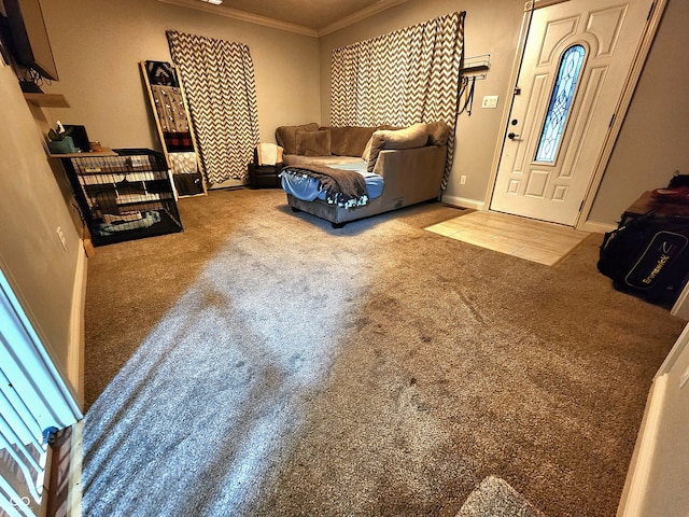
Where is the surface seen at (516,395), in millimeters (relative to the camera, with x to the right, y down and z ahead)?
(676, 540, 1095)

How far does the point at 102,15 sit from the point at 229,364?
439 cm

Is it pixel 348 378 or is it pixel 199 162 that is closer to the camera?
pixel 348 378

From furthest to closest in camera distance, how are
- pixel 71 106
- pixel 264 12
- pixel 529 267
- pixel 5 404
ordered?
1. pixel 264 12
2. pixel 71 106
3. pixel 529 267
4. pixel 5 404

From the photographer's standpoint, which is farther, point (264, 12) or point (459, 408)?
point (264, 12)

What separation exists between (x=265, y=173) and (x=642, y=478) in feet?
15.3

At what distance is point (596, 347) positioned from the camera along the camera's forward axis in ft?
4.39

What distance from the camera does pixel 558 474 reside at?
841mm

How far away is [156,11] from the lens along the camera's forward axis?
3439 mm

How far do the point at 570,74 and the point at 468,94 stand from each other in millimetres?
923

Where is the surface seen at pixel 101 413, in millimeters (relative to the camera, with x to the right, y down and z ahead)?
(-886, 564, 1015)

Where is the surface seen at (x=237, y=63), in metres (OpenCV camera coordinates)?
(-1.57, -2.87, 4.08)

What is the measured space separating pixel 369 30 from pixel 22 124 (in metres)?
4.08

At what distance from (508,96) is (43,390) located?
4030 millimetres

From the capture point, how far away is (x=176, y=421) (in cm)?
99

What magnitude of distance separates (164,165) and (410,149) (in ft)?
8.08

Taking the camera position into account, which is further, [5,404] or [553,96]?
[553,96]

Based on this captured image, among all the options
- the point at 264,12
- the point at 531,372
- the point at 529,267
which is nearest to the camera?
the point at 531,372

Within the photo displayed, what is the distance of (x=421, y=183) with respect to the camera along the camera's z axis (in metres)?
3.39

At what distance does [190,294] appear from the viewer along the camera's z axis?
1.75 meters

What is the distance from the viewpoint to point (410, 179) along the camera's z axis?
3234 millimetres

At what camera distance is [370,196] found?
2.89 metres

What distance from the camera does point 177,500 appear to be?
0.78 m
